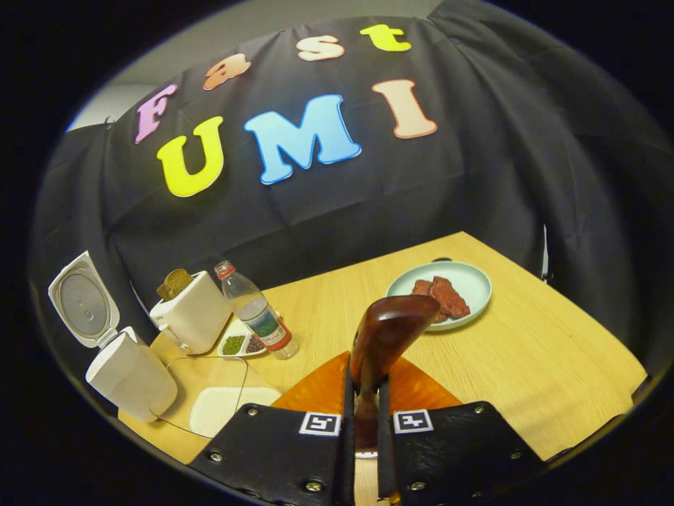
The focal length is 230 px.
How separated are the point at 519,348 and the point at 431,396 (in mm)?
269

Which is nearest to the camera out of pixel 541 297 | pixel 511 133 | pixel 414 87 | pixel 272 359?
pixel 541 297

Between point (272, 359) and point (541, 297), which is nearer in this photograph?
point (541, 297)

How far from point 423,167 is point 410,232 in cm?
26.3

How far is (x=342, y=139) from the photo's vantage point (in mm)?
670

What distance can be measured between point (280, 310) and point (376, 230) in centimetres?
42.6

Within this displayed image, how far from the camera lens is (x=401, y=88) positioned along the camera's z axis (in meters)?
0.59

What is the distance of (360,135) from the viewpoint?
2.172 feet

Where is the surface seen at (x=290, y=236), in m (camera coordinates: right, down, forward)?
(-0.164, -0.065, 0.785)

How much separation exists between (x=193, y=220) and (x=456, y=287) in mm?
913

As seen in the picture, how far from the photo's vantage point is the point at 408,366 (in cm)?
11.0

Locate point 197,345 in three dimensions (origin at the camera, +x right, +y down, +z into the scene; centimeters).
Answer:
(-35.7, 25.4, 44.5)

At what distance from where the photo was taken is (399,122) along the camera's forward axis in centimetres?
63.6

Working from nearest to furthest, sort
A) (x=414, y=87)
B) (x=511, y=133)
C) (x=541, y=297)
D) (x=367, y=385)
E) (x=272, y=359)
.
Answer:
1. (x=367, y=385)
2. (x=541, y=297)
3. (x=272, y=359)
4. (x=511, y=133)
5. (x=414, y=87)

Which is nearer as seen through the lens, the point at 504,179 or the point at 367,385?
the point at 367,385

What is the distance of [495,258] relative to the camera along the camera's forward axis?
44.4cm

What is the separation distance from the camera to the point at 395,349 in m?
0.08

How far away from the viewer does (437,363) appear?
0.885 ft

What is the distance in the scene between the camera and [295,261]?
2.664 feet

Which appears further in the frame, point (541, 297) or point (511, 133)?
point (511, 133)

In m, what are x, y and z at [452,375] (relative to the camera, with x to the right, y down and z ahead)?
(0.151, 0.190, 0.238)

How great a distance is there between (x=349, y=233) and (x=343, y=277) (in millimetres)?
199

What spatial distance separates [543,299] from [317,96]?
0.91 meters
